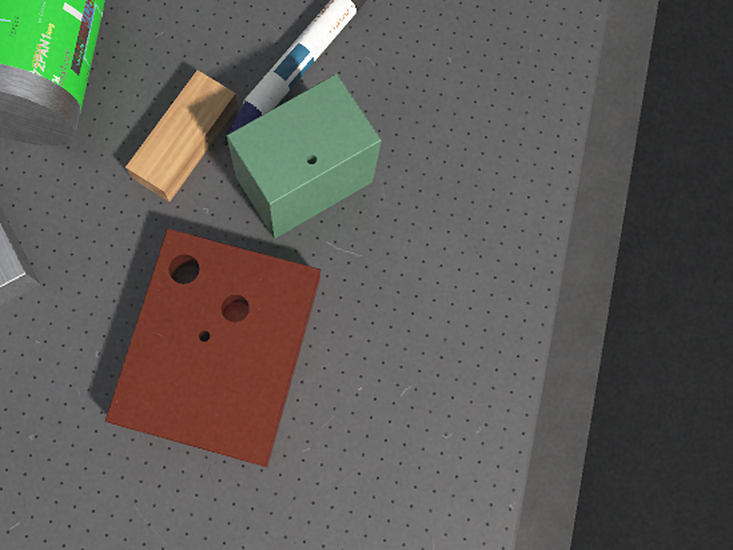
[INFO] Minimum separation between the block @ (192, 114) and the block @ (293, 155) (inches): 1.0 inches
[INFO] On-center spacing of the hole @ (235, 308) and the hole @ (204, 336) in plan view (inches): 0.9 inches
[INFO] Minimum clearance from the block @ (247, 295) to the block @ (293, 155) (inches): 0.6 inches
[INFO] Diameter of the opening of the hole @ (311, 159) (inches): 0.2 inches
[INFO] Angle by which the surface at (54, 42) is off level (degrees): 44°
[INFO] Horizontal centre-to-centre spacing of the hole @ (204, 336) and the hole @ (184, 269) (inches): 1.5 inches
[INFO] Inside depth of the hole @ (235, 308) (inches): 0.7 inches
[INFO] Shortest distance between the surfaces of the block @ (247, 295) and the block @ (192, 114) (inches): 0.9 inches
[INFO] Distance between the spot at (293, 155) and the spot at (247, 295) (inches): 3.1 inches
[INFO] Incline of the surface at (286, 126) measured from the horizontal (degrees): 0°
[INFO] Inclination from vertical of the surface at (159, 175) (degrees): 90°
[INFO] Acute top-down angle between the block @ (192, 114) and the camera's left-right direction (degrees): 58°
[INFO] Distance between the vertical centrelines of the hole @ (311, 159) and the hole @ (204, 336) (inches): 4.1 inches
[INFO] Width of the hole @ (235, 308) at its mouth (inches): 0.6 inches
